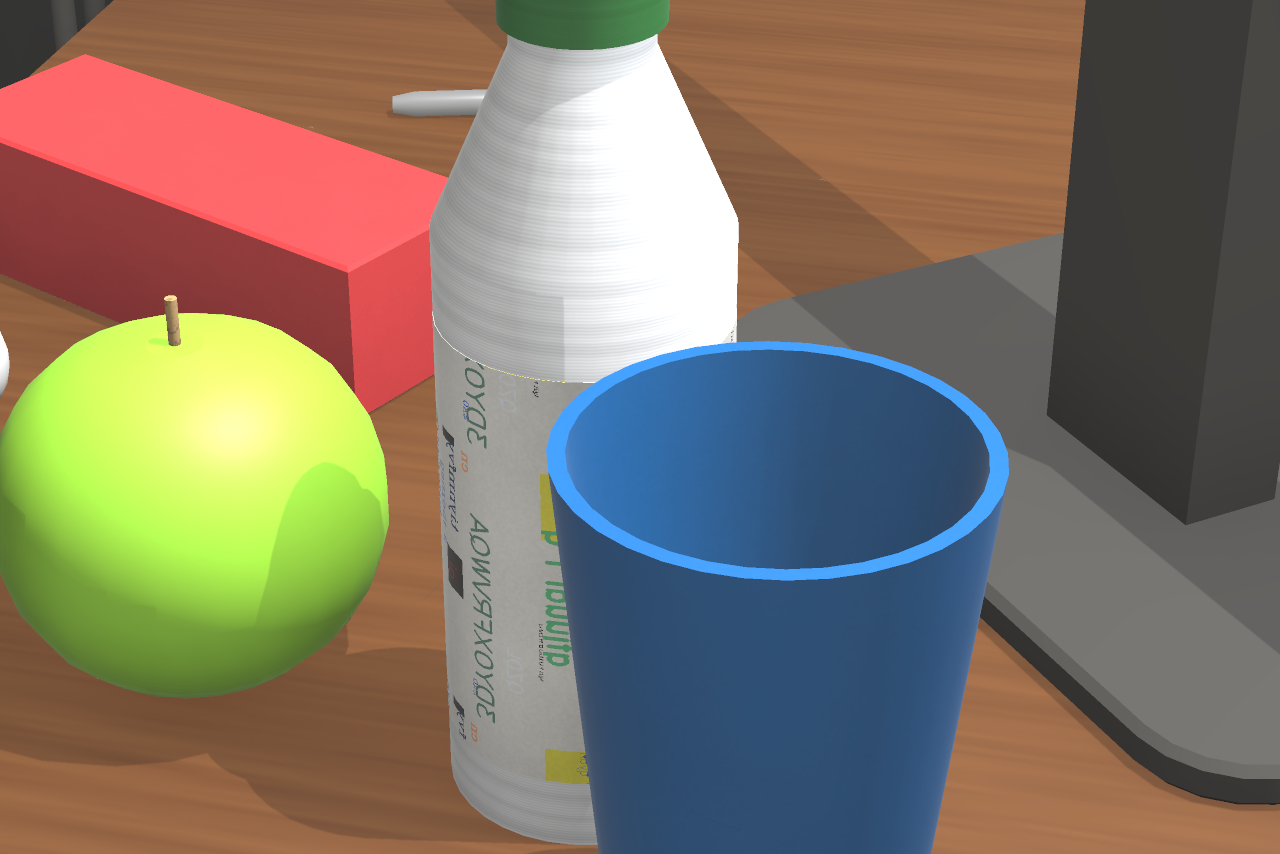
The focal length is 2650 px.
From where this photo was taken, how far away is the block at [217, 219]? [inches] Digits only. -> 25.8
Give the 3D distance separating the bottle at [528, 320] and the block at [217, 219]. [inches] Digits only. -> 8.6
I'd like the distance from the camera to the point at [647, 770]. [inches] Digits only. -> 16.7
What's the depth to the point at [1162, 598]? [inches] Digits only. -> 22.4
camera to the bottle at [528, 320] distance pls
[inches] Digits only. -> 18.0
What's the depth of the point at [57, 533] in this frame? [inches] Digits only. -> 20.2
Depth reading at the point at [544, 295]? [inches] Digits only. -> 17.9
